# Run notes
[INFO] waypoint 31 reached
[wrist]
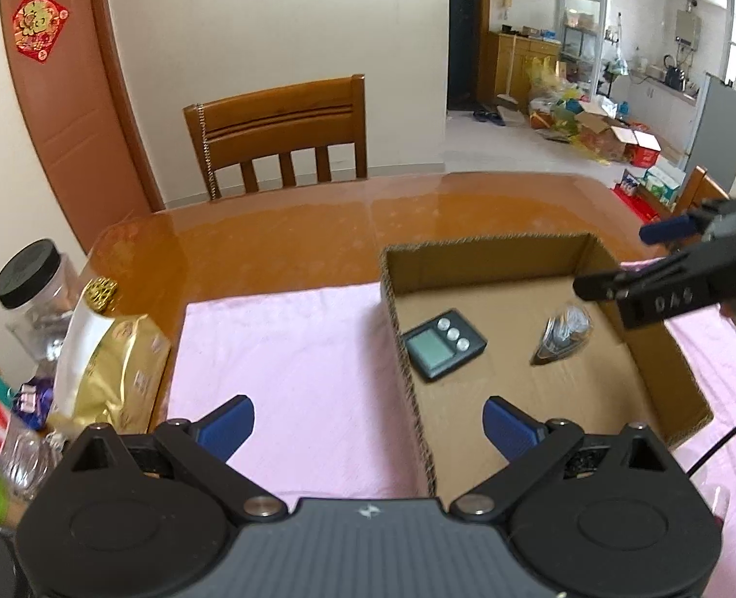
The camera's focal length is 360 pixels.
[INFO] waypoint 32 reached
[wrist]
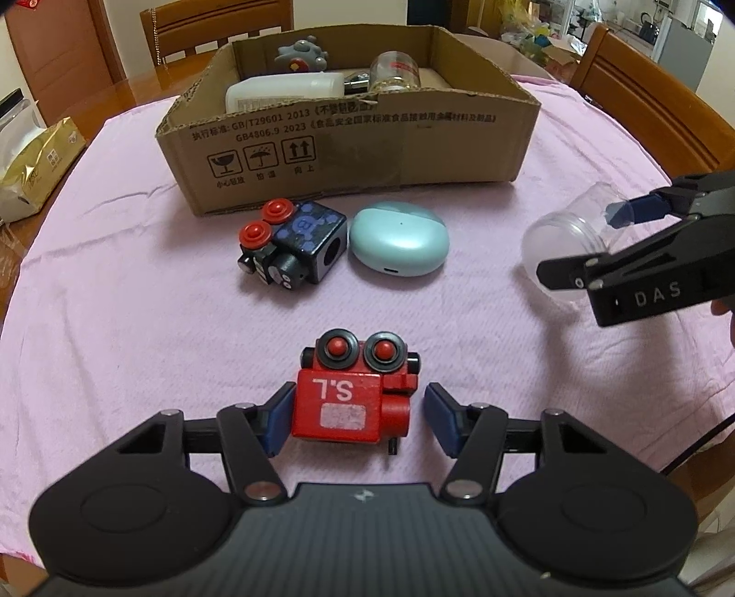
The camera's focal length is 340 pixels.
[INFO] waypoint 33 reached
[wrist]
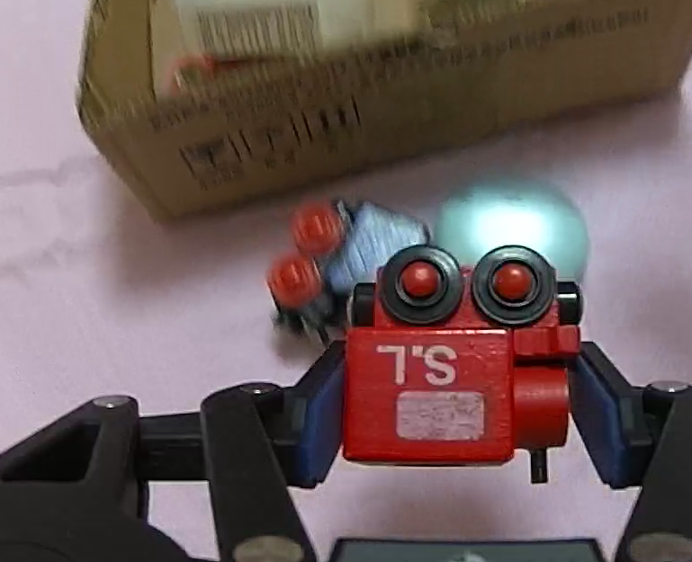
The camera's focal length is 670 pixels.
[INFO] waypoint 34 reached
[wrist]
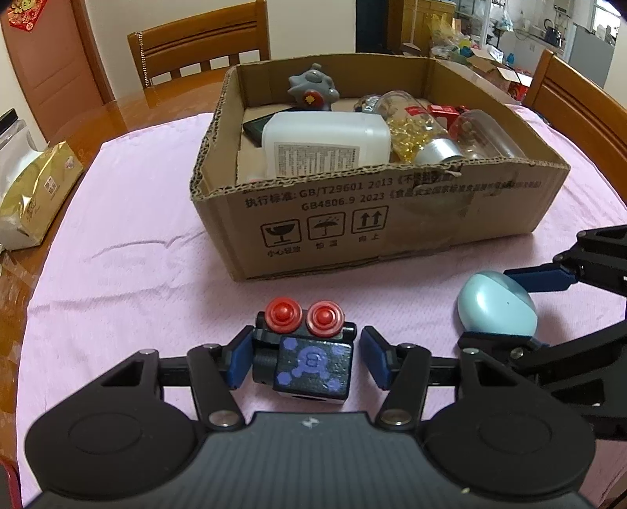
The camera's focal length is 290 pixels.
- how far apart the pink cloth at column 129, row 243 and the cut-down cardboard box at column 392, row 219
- 20.3 centimetres
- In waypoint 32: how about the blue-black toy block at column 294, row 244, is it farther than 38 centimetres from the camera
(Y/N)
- N
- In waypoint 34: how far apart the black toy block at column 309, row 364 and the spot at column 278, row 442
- 7.6 centimetres
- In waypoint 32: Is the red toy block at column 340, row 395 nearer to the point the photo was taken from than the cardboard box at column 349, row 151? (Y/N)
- Y
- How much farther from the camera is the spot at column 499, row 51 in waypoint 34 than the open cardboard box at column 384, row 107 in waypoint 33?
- 193.2 centimetres
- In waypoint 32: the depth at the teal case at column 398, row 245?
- 18.2 centimetres
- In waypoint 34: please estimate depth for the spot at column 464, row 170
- 13.2 centimetres
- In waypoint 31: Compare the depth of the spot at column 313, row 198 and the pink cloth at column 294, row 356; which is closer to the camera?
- the pink cloth at column 294, row 356
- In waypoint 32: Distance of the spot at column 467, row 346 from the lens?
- 17.5 centimetres
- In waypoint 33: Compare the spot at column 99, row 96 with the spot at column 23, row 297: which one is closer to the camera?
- the spot at column 99, row 96
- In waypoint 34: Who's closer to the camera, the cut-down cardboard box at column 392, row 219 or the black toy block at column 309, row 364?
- the black toy block
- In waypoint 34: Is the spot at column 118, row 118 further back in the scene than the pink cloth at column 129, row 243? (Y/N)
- Y
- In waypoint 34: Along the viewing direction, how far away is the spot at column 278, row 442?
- 5.1 centimetres
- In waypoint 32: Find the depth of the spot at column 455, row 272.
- 19.9 centimetres
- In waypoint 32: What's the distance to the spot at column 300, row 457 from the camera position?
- 14.7 centimetres
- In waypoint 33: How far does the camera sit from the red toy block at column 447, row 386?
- 12.9 centimetres
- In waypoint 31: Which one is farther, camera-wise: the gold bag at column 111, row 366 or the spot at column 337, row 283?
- the spot at column 337, row 283
